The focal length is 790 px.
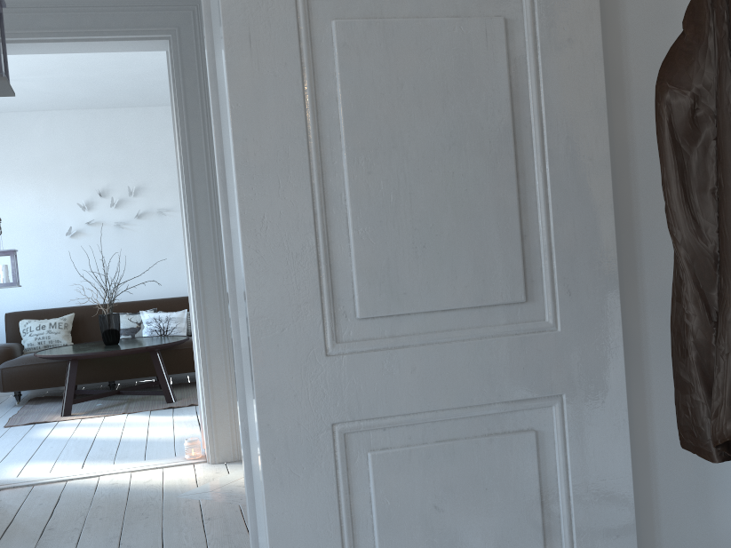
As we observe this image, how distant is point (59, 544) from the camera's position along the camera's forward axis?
10.2 ft

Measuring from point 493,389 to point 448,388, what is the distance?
8cm

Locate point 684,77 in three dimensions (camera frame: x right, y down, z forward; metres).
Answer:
(0.44, -0.27, 1.11)

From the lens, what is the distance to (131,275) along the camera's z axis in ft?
26.3

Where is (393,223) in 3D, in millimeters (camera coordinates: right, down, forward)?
(46, -84, 1322)

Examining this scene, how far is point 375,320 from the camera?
1.32 meters

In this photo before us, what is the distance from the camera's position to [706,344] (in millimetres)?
1124

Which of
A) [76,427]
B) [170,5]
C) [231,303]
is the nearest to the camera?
[231,303]

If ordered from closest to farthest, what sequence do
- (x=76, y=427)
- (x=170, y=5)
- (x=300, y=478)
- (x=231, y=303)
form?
(x=300, y=478)
(x=231, y=303)
(x=170, y=5)
(x=76, y=427)

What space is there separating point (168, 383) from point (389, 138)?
552cm

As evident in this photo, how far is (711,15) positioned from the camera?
1.11 m

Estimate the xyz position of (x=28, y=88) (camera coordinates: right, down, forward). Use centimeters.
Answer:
(-298, -164, 691)

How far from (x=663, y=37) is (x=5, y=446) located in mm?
4972

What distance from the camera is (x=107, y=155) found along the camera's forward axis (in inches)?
314

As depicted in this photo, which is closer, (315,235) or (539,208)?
(315,235)

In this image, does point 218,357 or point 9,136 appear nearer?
point 218,357

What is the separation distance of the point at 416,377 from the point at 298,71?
1.78ft

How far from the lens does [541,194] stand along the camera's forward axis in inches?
54.8

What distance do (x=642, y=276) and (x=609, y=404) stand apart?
10.7 inches

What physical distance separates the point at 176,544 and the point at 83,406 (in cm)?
398

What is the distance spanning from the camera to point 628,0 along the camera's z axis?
60.2 inches

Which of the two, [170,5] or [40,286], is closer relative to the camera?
[170,5]

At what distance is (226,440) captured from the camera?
4.27 m
